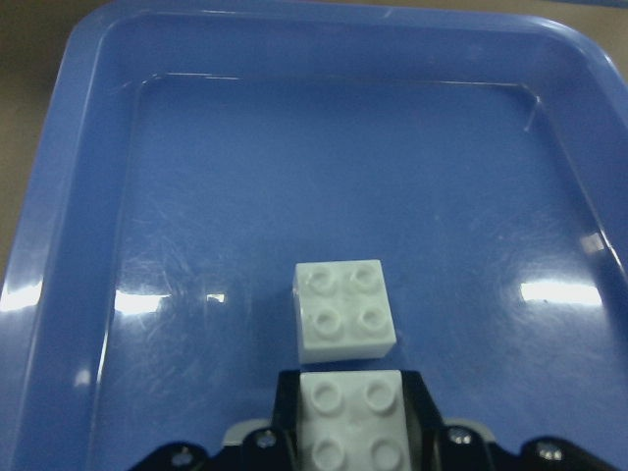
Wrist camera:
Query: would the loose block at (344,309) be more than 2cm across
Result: Yes
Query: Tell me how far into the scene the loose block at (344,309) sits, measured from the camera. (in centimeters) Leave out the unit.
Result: 16.1
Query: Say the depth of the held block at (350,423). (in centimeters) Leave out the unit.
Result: 14.3
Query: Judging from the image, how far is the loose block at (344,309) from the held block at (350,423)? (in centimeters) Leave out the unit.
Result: 3.7
